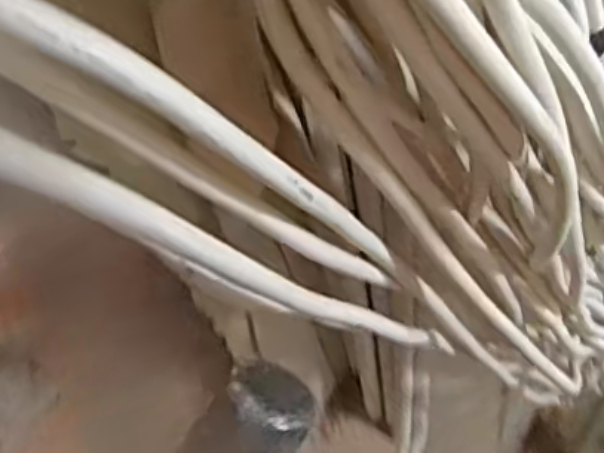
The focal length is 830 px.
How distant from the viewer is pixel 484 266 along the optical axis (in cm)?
47.0

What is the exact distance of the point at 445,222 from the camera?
41.3cm

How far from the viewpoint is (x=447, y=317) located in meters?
0.543

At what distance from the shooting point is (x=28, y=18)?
0.196 metres

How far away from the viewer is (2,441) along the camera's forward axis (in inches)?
25.87

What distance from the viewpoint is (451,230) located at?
0.422 metres

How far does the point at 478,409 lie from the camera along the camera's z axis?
4.232 feet
